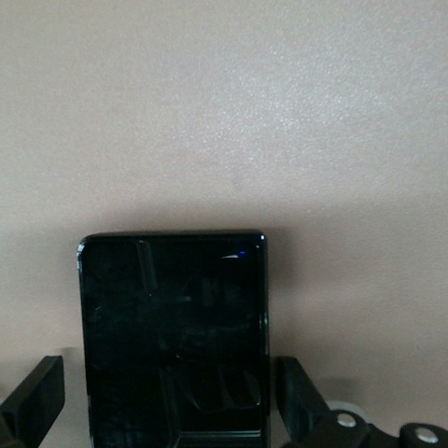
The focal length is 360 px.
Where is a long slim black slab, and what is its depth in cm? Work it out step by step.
Pixel: (173, 336)
Edges: (84, 343), (268, 339)
Size in pixels = √((268 − 84)² + (343 − 339)²) = 184 px
True size ≈ 6.6 cm
Distance = focal length × true size ÷ size in pixels = 360 × 6.6 ÷ 184 = 12.9 cm
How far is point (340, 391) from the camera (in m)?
0.136
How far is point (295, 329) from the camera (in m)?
0.135
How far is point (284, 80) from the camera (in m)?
0.125
